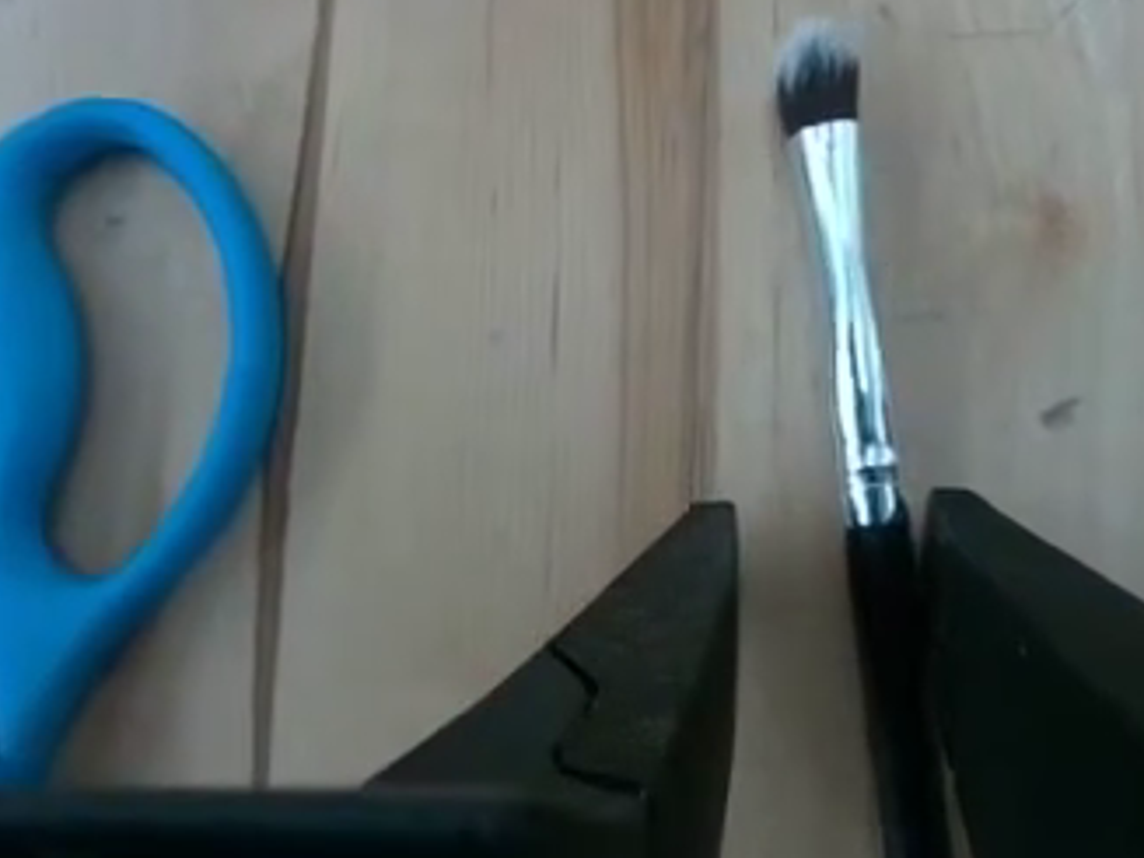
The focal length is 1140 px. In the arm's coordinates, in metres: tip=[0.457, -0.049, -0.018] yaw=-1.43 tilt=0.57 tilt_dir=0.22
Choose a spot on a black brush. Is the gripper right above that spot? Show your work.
Black brush: at (830, 264)
Going straight down, the gripper lands at: (831, 544)
Error right in the picture ~ 0.001 m
Error up in the picture ~ 0.027 m
Picture right, in the arm's axes = (cos(yaw), sin(yaw)) = (cos(-1.43), sin(-1.43)) = (0.140, -0.990)
Picture up, in the arm's axes = (-sin(yaw), cos(yaw)) = (0.990, 0.140)
Move = error right * picture right + error up * picture up = 0.001 * (0.140, -0.990) + 0.027 * (0.990, 0.140) = (0.027, 0.003) m
Target = tip + move = (0.457, -0.049) + (0.027, 0.003) = (0.484, -0.046) m
Distance to move = sqrt(0.027**2 + 0.003**2) = 0.027 m
Lined up (within 0.02 m)? 0.027 >= 0.02, so no
